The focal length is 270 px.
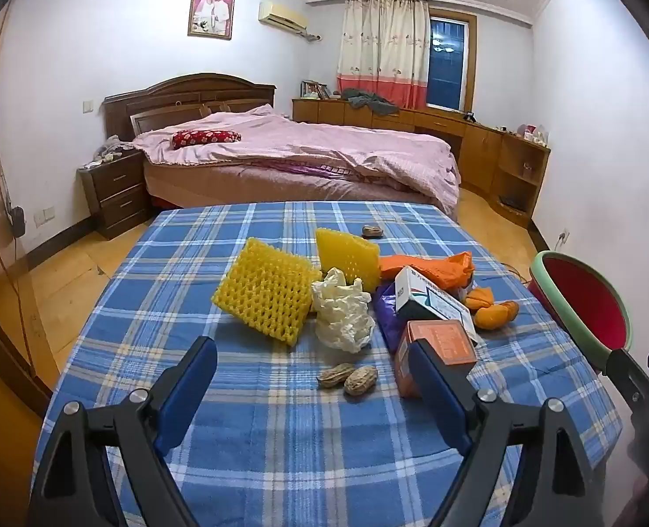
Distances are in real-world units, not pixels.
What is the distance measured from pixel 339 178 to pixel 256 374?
0.91 m

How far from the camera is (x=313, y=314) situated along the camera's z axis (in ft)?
0.84

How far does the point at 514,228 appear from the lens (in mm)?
1983

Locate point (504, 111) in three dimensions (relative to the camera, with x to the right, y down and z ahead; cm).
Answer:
(224.8, -187.6, 239.6)

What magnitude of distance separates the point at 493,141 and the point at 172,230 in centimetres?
303.5

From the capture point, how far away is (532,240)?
181.2 cm

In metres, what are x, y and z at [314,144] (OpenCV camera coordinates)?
(-0.048, -0.640, 1.357)

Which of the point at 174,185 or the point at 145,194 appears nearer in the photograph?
the point at 174,185

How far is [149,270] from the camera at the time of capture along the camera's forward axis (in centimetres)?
29.5

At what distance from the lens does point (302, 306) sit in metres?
0.23

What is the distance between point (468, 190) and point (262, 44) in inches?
116.19

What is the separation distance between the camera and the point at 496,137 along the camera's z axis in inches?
86.78

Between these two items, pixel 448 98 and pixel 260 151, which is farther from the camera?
pixel 448 98

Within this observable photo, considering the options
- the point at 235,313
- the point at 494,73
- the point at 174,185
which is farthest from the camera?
the point at 494,73

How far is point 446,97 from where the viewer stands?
2767 mm

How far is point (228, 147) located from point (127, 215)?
0.90 meters

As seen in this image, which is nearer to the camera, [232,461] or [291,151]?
[232,461]

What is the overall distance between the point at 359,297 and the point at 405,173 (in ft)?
2.53

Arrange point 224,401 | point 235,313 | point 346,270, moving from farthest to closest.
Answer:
point 346,270, point 235,313, point 224,401

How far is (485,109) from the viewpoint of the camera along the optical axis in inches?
99.16

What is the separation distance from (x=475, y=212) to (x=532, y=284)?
7.187 feet

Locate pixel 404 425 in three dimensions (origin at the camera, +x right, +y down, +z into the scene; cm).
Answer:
(5.9, 11.6, 16.2)

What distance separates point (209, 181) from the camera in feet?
4.04
